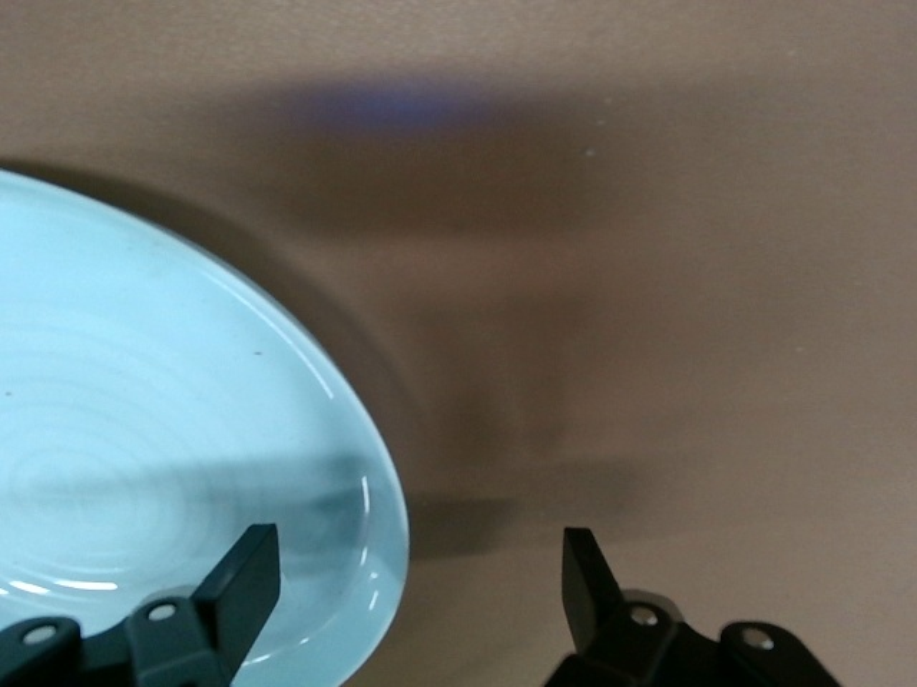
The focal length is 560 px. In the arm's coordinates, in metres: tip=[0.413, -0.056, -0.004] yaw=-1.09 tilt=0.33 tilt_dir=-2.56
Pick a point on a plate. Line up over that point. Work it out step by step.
Plate: pixel (158, 444)
Going straight down, the gripper lands at: (425, 542)
Offset right in the picture ≈ -0.069 m
Offset up in the picture ≈ 0.039 m
Picture right, in the arm's axes = (cos(yaw), sin(yaw)) = (cos(-1.09), sin(-1.09)) = (0.462, -0.887)
Picture up, in the arm's axes = (-sin(yaw), cos(yaw)) = (0.887, 0.462)
Move = offset right · picture right + offset up · picture up = -0.069 · (0.462, -0.887) + 0.039 · (0.887, 0.462) = (0.003, 0.079) m
Target = tip + move = (0.413, -0.056) + (0.003, 0.079) = (0.416, 0.023) m
Length of the move = √(0.003² + 0.079²) = 0.079 m
Lined up to begin with (within 0.02 m)? 0.079 ≥ 0.02, so no
